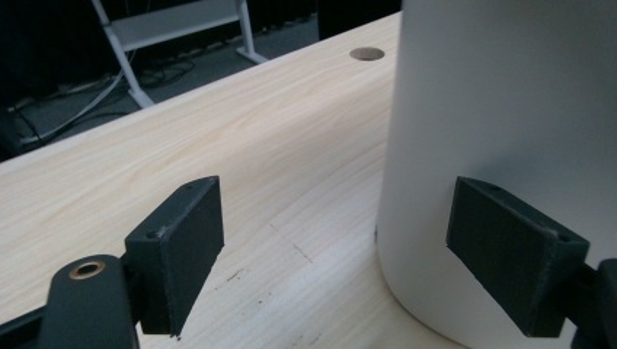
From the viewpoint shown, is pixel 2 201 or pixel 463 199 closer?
pixel 463 199

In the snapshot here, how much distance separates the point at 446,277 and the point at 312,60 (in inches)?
14.70

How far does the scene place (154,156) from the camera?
0.988 ft

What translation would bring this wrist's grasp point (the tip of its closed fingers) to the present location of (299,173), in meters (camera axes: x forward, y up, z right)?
(0.160, 0.008, -0.018)

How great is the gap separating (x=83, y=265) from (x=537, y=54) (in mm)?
108

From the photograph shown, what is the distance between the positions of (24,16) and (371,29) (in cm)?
190.1

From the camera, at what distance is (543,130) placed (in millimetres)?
78

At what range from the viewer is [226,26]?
7.355 ft

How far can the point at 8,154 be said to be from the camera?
116.7cm

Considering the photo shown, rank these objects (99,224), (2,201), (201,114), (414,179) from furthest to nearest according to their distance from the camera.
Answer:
(201,114), (2,201), (99,224), (414,179)

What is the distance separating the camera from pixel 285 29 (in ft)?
7.997

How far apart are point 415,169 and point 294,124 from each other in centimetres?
22.3

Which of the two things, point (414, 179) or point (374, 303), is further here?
point (374, 303)

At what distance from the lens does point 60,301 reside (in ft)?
0.176

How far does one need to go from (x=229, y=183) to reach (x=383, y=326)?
0.533ft

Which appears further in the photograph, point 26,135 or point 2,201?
point 26,135

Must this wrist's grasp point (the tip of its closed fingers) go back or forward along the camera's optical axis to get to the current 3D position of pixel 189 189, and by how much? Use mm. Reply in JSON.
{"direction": "back", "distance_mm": 24}

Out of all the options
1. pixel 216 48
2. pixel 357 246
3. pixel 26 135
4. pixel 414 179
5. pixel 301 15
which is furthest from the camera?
pixel 301 15

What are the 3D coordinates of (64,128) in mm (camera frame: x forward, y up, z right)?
(1586, 234, -1235)

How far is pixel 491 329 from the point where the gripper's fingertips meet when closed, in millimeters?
100

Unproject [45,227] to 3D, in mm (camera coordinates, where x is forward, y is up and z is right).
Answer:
(243, -41, -204)

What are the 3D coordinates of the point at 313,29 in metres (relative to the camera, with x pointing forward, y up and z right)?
(2.409, 1.110, 0.038)

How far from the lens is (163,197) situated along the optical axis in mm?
261

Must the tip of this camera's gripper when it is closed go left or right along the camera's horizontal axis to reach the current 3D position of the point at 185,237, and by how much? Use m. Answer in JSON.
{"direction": "left", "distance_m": 0.039}

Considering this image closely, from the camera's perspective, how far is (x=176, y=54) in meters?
2.118

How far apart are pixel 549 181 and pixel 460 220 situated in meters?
0.024

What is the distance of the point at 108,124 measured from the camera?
0.347m
